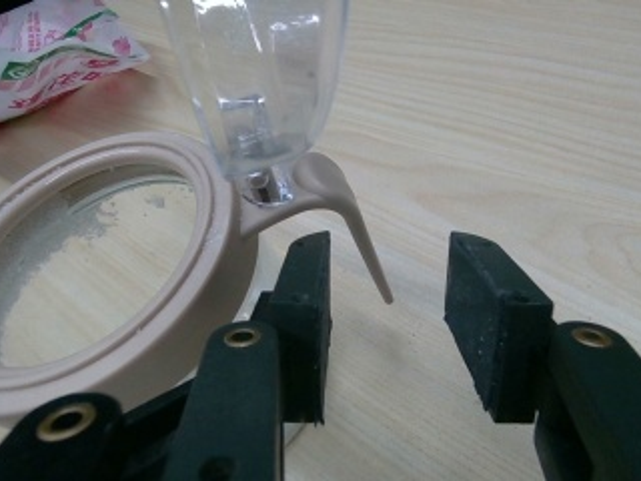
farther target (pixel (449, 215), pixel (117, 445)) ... Pixel (449, 215)
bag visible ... Y
